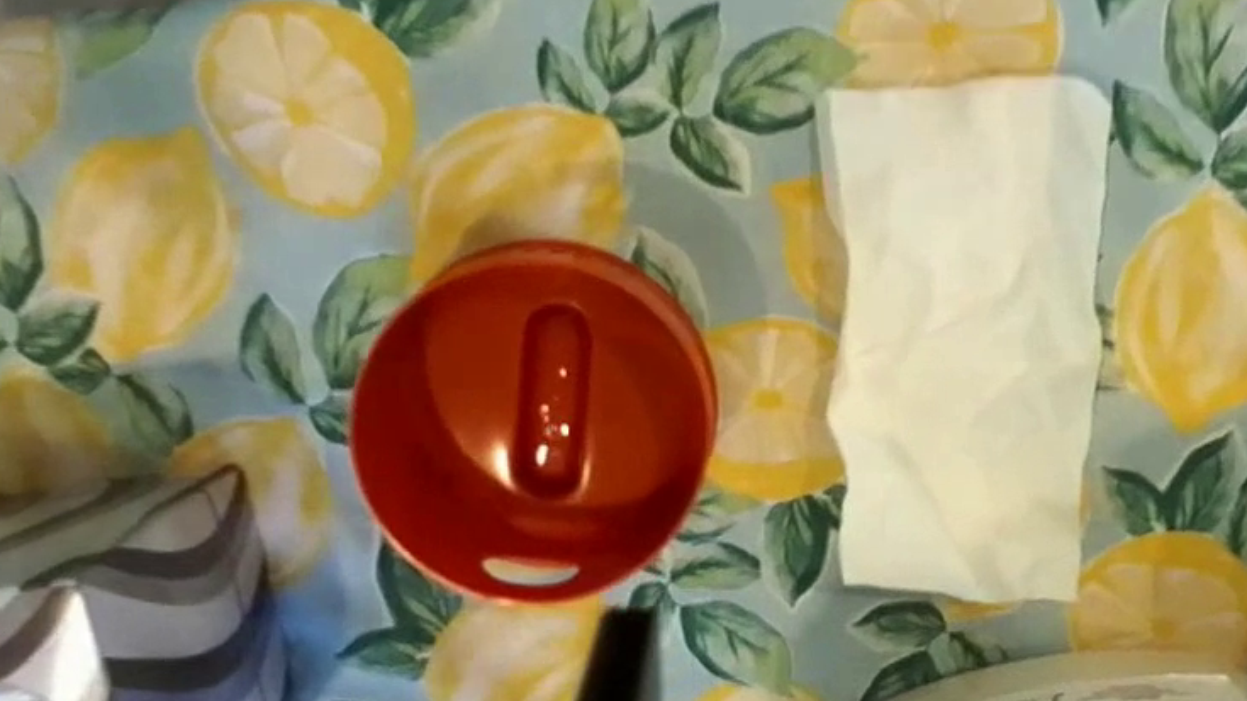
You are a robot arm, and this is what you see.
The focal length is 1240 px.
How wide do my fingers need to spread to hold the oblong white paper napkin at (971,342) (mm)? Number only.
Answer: 96
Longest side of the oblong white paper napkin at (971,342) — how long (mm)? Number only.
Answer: 188
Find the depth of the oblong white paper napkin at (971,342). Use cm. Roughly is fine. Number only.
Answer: 45
